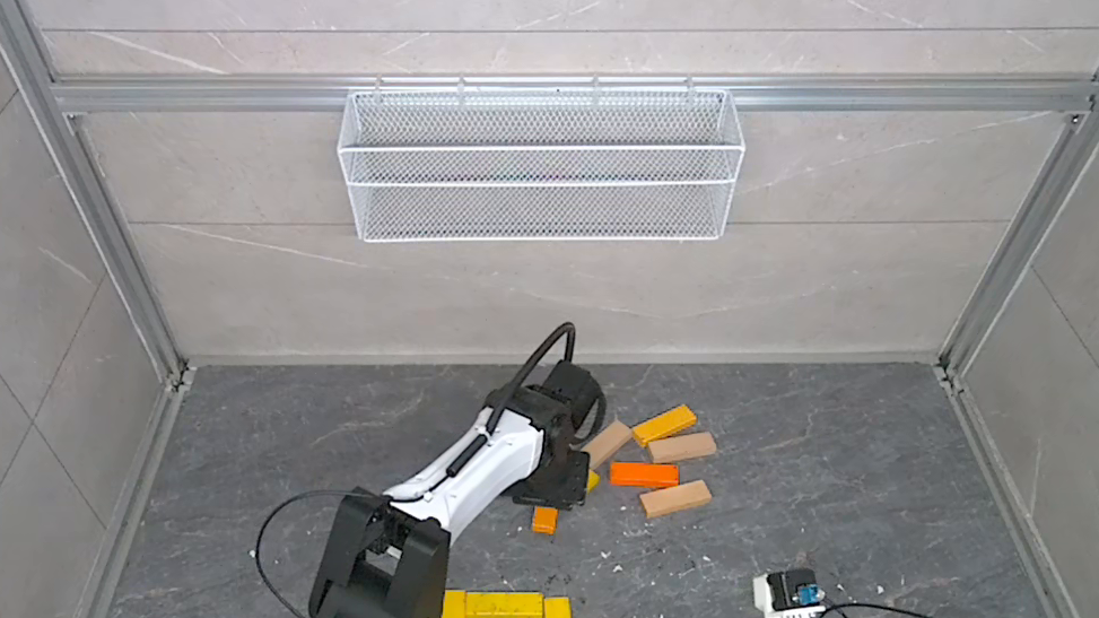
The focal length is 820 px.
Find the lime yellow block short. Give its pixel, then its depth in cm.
(558, 611), 96.0 cm
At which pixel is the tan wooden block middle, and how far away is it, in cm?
(686, 445), 112.7 cm
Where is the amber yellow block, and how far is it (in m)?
(674, 419), 1.158 m
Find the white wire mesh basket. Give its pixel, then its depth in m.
(415, 176), 0.898 m
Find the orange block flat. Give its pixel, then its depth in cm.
(618, 473), 109.1 cm
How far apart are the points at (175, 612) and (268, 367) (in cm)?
40.3
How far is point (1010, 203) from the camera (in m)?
1.065
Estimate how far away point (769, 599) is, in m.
0.678
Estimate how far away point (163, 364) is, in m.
1.232
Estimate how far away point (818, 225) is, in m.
1.091
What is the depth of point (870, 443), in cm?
114.3
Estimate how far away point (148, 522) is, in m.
1.064
